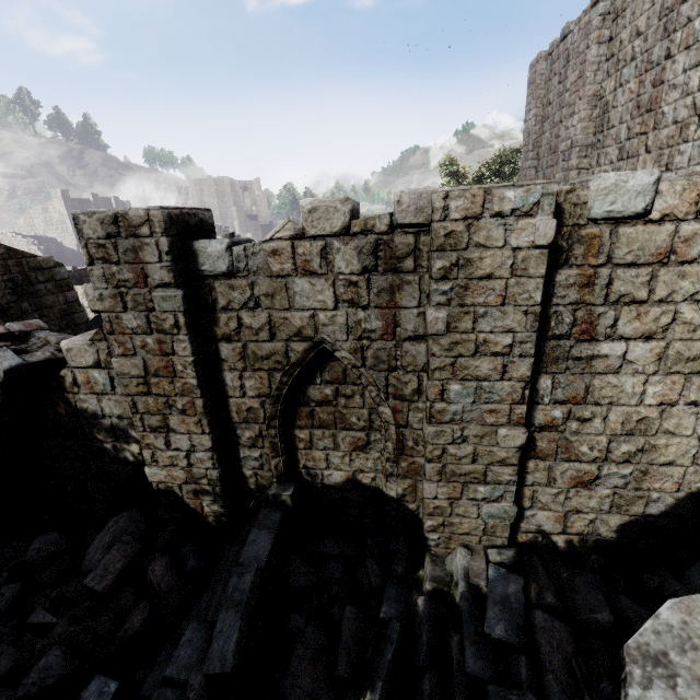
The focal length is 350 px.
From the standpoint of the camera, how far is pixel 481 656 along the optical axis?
4.16 m

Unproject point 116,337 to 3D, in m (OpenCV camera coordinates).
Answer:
(-3.41, -0.18, 5.11)

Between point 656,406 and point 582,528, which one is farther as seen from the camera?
point 582,528

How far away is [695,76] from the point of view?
7.27 meters

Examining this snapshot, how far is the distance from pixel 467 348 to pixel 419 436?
1712 mm

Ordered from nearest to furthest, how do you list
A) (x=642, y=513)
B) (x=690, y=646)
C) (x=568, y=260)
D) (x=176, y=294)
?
(x=690, y=646) < (x=568, y=260) < (x=176, y=294) < (x=642, y=513)

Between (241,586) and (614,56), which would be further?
(614,56)

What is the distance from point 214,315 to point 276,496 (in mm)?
3088

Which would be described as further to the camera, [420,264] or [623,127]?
[623,127]

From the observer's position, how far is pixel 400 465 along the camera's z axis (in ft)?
18.5

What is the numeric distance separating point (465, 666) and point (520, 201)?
5.32 meters

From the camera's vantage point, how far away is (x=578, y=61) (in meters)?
11.2

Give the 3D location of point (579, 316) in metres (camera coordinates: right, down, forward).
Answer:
(2.94, -0.43, 4.48)

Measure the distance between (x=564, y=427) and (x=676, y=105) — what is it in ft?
26.9

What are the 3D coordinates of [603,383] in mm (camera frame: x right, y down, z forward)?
(3428, 452, 4738)

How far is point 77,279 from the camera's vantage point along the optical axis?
847 inches

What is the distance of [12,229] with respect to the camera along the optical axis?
145ft

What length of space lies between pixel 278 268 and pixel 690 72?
9.78 metres

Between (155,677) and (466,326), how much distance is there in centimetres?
590

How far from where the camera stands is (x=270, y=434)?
5773 millimetres

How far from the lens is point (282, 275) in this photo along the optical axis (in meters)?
4.82

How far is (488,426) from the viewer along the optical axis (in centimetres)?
480

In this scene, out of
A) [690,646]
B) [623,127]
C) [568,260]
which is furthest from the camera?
[623,127]
